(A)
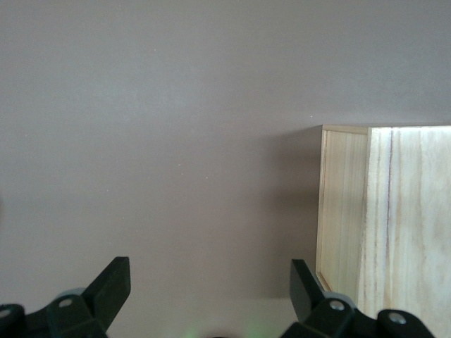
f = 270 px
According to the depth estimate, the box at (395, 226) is 0.395 m from the camera.
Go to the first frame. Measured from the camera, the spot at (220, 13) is 0.541 m away.
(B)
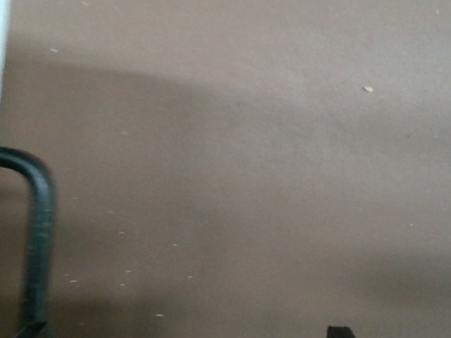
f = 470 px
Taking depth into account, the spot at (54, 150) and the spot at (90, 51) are 0.070 m apart.
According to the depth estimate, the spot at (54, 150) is 0.309 m from the camera.
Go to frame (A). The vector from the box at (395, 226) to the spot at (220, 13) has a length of 0.496 m.
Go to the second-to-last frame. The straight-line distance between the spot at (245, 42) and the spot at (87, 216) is 0.518 m.
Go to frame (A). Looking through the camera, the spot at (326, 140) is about 0.557 m away.
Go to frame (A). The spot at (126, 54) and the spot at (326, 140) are 0.448 m apart.
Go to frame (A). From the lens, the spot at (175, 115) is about 0.580 m away.
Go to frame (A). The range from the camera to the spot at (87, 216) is 0.625 m.
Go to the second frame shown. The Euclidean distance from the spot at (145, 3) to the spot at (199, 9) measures 0.037 m.
